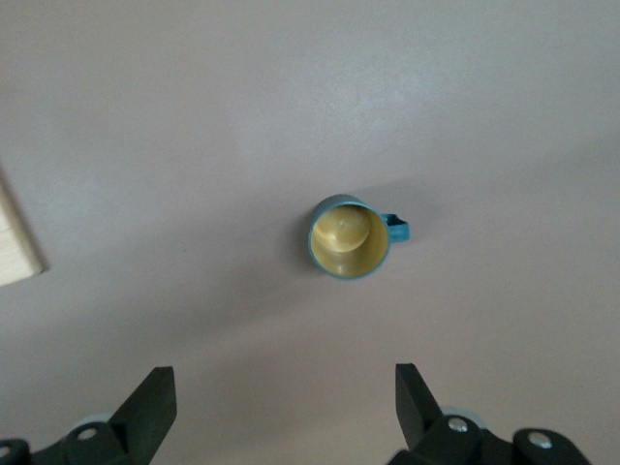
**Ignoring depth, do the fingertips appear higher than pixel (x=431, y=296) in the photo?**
No.

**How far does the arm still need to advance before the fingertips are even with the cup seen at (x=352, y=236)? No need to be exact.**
Roughly 0.32 meters ahead of the tips.

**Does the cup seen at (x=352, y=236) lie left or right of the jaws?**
Right!

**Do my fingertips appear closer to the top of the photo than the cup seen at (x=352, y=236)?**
No.

